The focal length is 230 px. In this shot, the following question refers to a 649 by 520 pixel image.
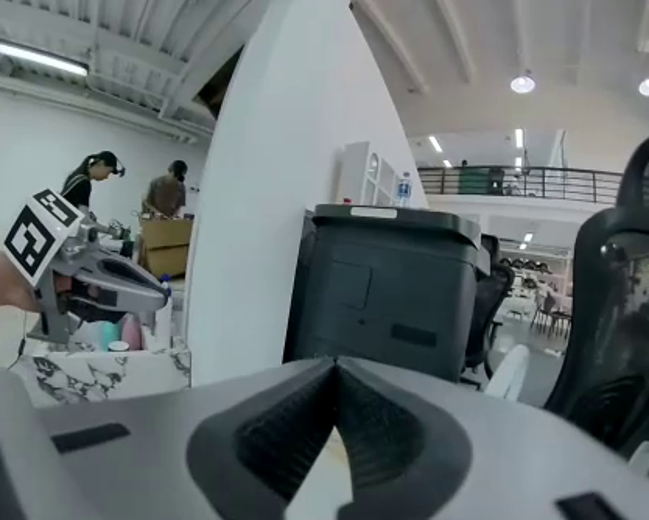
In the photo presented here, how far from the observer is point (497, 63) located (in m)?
3.388

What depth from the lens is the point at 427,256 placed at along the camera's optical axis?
1.896 ft

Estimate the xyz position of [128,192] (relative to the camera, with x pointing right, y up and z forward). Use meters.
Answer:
(-2.834, 0.922, 2.756)

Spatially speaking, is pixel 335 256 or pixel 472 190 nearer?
pixel 335 256

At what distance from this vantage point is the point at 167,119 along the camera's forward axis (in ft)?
8.719

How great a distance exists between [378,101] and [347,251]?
2.536 m

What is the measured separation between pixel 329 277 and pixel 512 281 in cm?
99.4

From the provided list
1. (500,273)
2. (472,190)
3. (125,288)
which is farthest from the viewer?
(472,190)

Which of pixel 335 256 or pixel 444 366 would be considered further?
pixel 335 256

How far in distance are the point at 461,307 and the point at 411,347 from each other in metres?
0.169

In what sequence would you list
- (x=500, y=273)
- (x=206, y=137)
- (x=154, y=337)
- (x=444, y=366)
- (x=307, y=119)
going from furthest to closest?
(x=206, y=137), (x=500, y=273), (x=154, y=337), (x=307, y=119), (x=444, y=366)

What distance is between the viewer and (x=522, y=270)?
4.357 m

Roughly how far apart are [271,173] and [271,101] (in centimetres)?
20.0

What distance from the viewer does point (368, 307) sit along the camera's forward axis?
648mm

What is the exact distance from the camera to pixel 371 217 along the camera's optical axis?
59.1 cm

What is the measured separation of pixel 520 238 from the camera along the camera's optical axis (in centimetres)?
434.1

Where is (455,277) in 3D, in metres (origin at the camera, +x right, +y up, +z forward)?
(0.335, -0.050, 0.556)

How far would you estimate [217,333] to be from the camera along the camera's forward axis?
599 millimetres

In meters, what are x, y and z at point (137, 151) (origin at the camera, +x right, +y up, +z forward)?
(-2.752, 1.526, 2.726)

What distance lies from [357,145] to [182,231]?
1607mm

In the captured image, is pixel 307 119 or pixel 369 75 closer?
pixel 307 119

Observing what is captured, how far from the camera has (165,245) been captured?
1.530 meters

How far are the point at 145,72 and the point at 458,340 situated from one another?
12.361ft
